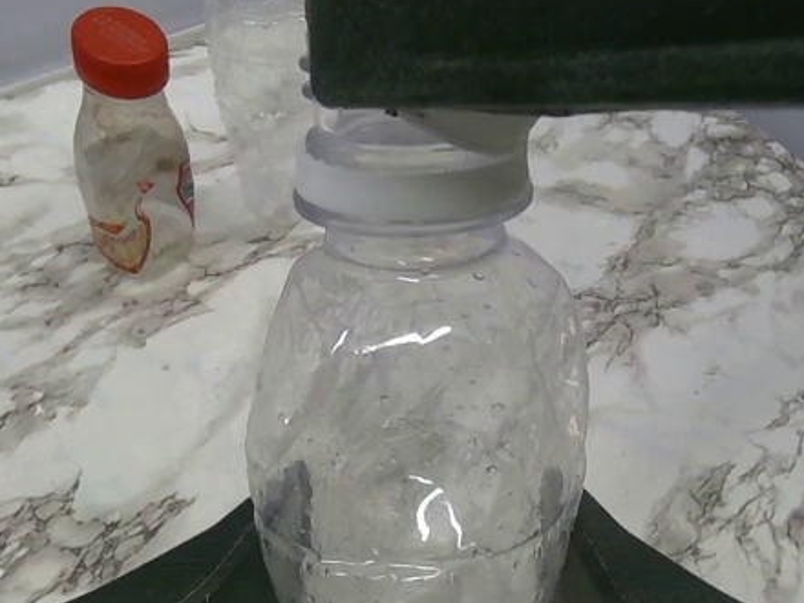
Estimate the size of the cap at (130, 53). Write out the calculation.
Real size ≈ 3.8 cm
Endpoints: (74, 53), (167, 53)
Apparent size = 167 - 74 = 93 px
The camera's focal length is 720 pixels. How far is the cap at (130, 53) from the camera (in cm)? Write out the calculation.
Distance = focal length * real size / apparent size = 720 * 3.8 / 93 = 29.4 cm
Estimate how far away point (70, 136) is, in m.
0.475
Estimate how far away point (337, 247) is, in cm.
9.0
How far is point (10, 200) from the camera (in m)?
0.439
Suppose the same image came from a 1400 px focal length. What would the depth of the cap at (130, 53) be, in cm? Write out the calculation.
Distance = focal length * real size / apparent size = 1400 * 3.8 / 93 = 57.2 cm
